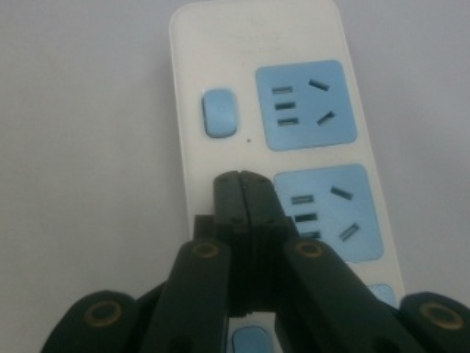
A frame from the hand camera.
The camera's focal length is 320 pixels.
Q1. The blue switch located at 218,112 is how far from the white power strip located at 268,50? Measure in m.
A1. 0.034 m

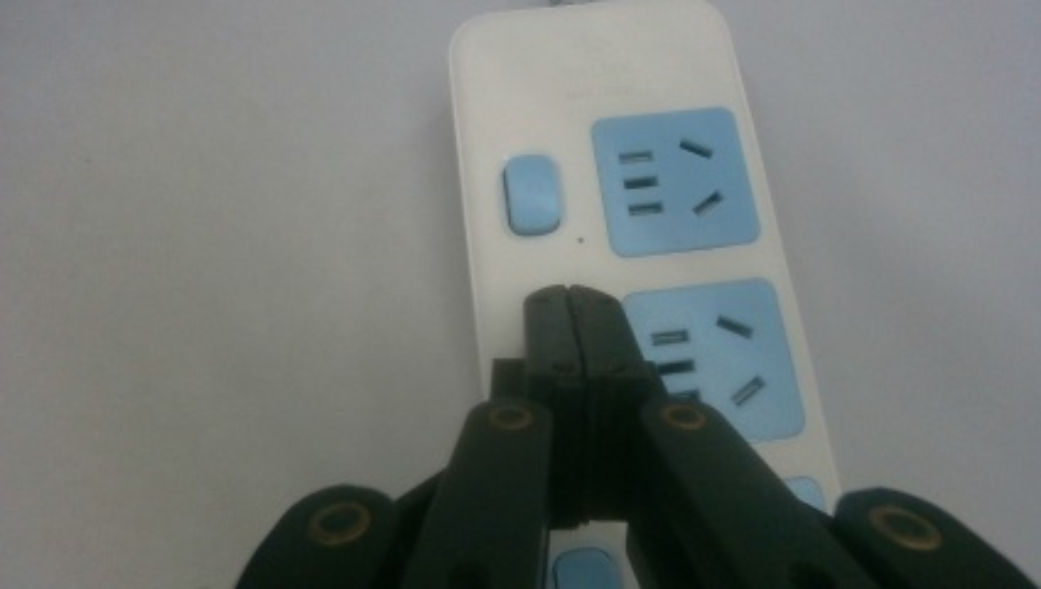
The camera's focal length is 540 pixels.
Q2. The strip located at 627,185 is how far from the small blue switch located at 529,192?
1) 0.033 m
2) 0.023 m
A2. 2)

